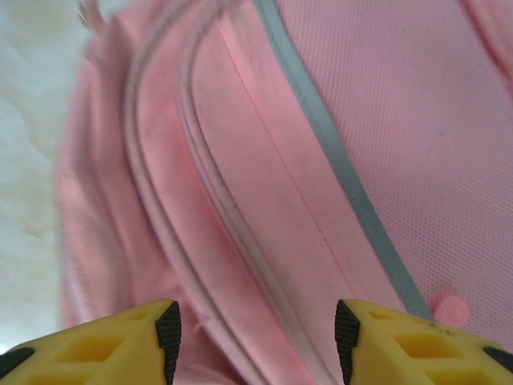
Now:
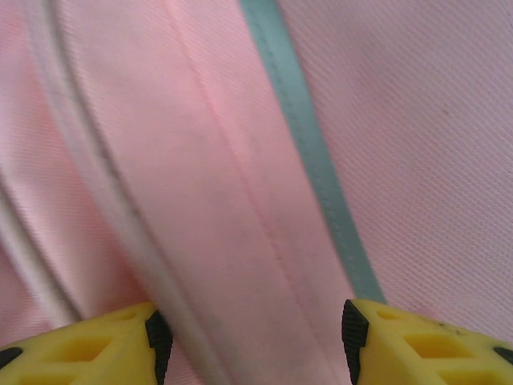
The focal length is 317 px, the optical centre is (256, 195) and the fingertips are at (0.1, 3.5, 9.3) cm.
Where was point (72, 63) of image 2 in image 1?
[201, 127]
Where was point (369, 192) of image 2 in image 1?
[388, 195]
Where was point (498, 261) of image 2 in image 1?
[505, 245]
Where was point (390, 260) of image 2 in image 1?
[411, 244]
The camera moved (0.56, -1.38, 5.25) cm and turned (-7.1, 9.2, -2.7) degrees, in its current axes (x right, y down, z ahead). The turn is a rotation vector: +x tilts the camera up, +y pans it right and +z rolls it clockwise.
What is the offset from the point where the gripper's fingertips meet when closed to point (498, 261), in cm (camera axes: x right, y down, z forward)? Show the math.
In image 1: (505, 245)
Lens distortion: small
Corrected for the turn = (505, 245) rotated by (7.1, -9.2, 2.7) degrees = (428, 211)
Disparity in x = 428 − 498 = -70 px
Pixels from centre = 428 − 256 = 172 px
Depth = (focal length × move right − pixels from centre × move ahead) / disparity = (317 × 0.56 − 172 × 5.25) / (-70) = (177.52 − 903) / (-70) = -725.48 / (-70) = 10.4 cm
Right of the camera ≈ 8.1 cm
Down from the camera ≈ 2.2 cm
Offset = (right, down, depth) − fingertips = (8.1, 2.2, 10.4) − (0.1, 3.5, 9.3) = (8.0, -1.3, 1.1) cm
Would the fingertips close on that exact spot? no
